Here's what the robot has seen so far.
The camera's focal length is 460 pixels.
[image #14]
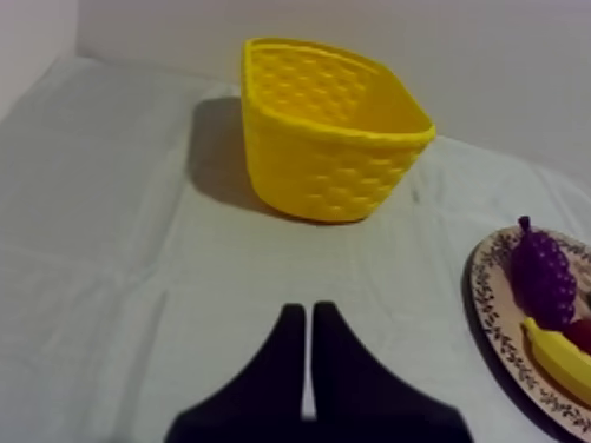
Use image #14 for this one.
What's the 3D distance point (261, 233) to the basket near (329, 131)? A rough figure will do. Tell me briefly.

Somewhere around 12 cm.

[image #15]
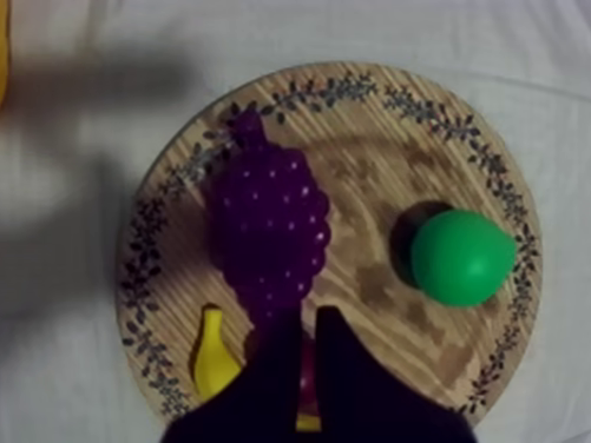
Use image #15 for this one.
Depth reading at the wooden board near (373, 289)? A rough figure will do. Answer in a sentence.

That's 32 cm.

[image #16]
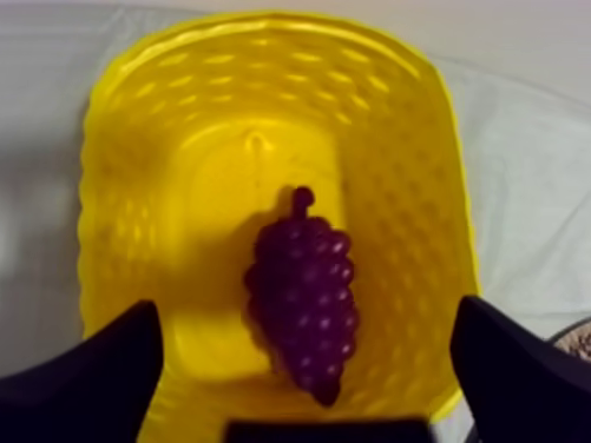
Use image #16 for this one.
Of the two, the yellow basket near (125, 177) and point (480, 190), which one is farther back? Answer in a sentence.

It's point (480, 190).

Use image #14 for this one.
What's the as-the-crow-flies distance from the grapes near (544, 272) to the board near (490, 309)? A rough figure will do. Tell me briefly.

About 7 cm, straight-line.

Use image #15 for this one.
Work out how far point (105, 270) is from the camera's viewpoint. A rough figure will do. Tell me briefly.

Close to 28 cm.

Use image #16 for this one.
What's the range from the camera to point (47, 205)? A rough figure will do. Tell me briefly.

Roughly 30 cm from the viewpoint.

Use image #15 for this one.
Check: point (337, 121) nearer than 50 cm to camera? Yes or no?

yes

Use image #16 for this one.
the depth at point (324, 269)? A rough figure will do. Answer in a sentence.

Its depth is about 27 cm.

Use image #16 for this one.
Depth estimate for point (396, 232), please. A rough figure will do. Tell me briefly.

28 cm.

